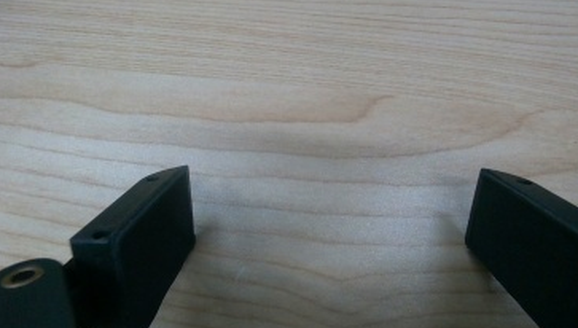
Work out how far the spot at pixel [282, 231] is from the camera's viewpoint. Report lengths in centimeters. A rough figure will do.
It's about 13 cm away.
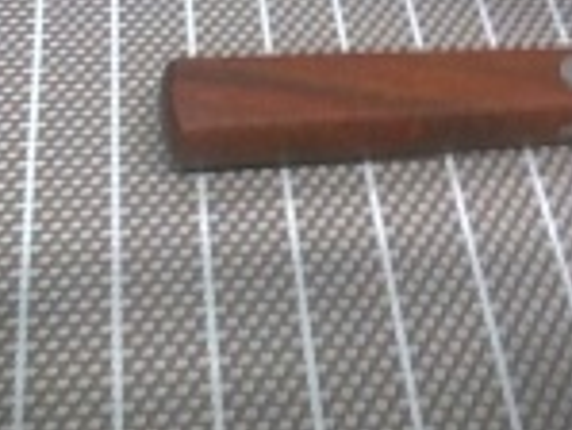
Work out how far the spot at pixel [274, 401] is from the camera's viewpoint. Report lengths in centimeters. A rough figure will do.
It's about 11 cm away.
